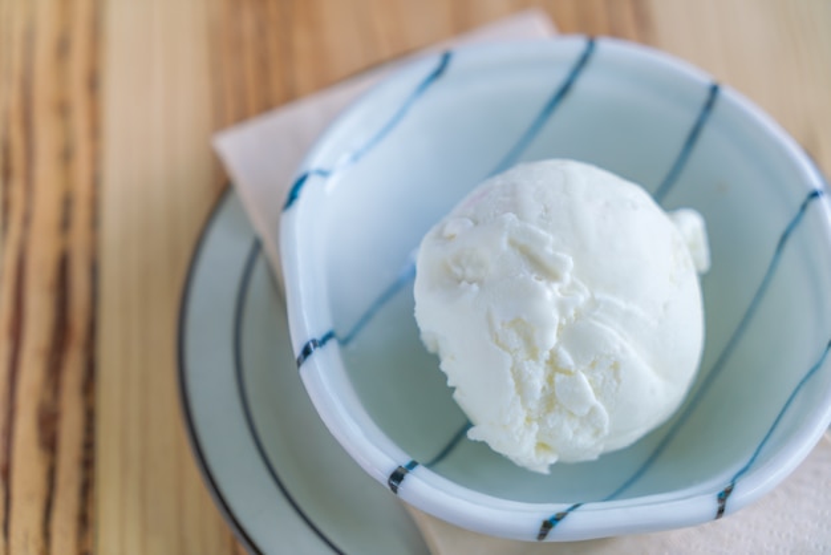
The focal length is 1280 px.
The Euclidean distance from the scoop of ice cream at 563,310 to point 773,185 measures 6 cm.
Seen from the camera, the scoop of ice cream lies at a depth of 23 cm.
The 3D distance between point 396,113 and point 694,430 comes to 9 cm.
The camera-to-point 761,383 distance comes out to 25 cm.
